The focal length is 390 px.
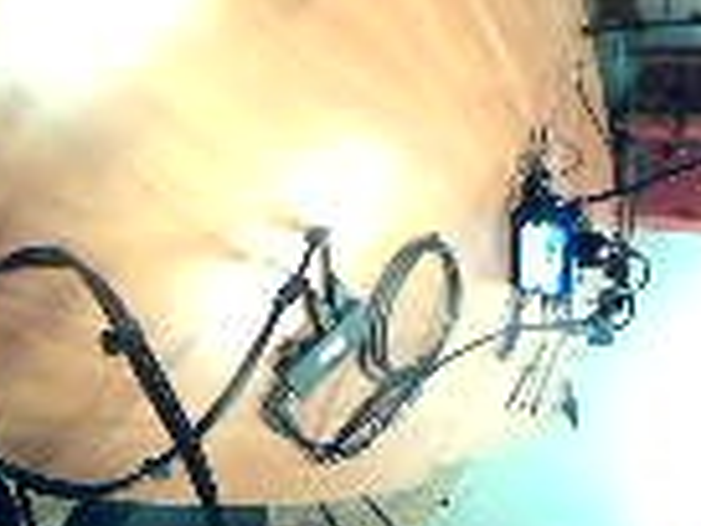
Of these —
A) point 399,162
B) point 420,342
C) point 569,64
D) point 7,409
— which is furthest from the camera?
point 569,64

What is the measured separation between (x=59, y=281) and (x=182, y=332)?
0.274 ft

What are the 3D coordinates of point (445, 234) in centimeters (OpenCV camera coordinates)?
(10.8, -2.9, 45.0)

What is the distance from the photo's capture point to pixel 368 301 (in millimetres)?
370

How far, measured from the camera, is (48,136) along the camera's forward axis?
0.14 meters

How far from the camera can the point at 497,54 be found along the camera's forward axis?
470 millimetres

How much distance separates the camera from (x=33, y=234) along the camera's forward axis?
6.05 inches

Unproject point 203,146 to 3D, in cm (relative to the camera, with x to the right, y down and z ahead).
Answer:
(-8.5, -6.5, 20.9)

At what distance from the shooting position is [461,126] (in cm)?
42.6

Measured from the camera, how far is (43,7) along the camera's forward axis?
0.388 ft

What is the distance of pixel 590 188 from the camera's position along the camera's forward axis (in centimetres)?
99.9

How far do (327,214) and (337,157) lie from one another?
0.04 meters

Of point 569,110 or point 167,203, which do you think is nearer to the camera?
point 167,203

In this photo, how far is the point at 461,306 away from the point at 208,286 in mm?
372

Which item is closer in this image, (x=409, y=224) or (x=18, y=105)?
(x=18, y=105)

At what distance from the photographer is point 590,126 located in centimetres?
96.0

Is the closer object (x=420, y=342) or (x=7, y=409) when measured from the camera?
(x=7, y=409)

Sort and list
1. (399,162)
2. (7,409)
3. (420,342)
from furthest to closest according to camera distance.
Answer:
(420,342), (399,162), (7,409)

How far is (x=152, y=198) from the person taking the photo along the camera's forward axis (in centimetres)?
19.5

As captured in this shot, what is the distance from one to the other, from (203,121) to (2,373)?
0.19 metres

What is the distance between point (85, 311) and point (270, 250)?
0.13 m

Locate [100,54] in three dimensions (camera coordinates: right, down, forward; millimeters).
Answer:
(-125, -98, 148)

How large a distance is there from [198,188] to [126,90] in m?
0.07
